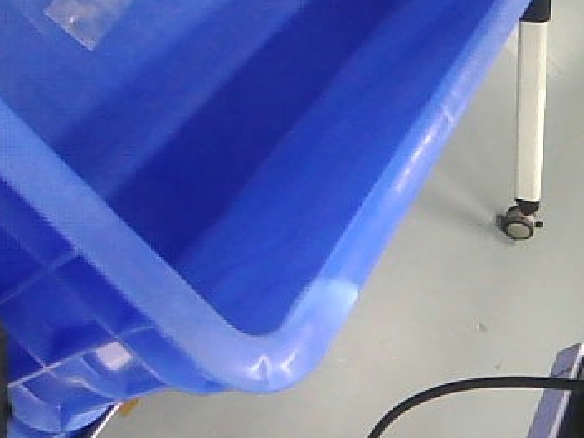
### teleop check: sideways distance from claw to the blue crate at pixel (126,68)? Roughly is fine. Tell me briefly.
Should be 9 cm left.

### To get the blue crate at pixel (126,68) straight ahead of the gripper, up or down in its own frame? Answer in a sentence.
The gripper should go down.

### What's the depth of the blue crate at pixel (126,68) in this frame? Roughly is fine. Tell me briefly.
Estimated at 44 cm.

